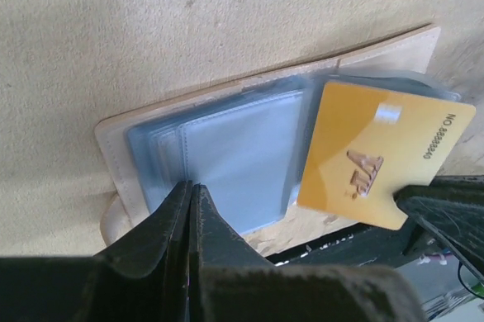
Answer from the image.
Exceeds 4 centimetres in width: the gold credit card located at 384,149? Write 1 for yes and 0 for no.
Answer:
1
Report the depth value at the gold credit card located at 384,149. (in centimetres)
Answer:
15.2 centimetres
